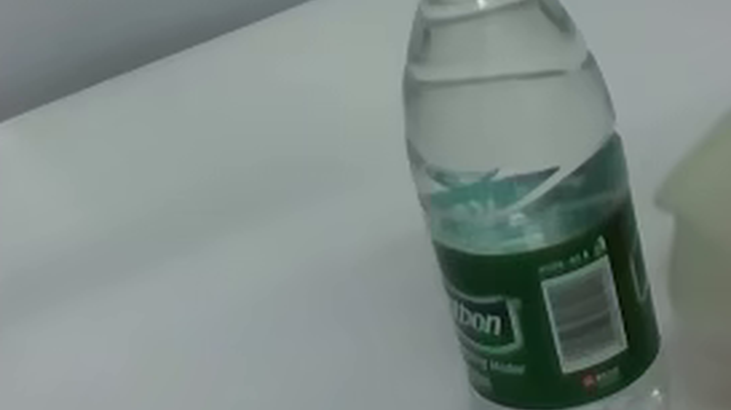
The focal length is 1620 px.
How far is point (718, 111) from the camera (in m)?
0.673
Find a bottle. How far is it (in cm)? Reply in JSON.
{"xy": [510, 111], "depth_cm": 43.7}
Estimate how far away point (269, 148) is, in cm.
75.9
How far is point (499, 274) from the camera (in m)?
0.452
